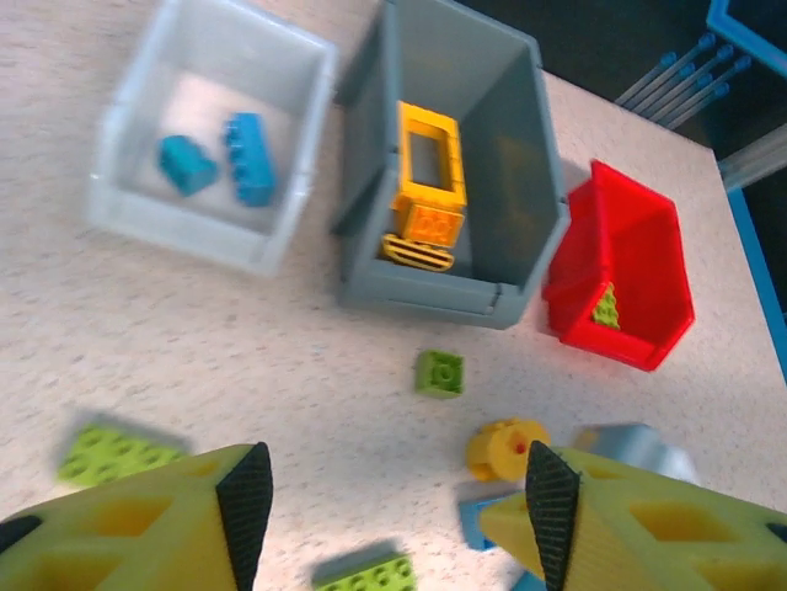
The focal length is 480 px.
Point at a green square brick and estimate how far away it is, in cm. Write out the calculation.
Position in the image: (438, 369)
Endpoints: (439, 351), (439, 398)
Apparent span = 398 − 351 = 47 px
Real span ≈ 3.6 cm
Distance = focal length × real span ÷ apparent span = 480 × 3.6 ÷ 47 = 36.8 cm
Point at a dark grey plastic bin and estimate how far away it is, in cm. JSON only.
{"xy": [431, 54], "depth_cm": 43.1}
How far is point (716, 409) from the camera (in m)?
0.54
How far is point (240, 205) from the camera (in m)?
0.37
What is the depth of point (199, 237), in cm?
30.9
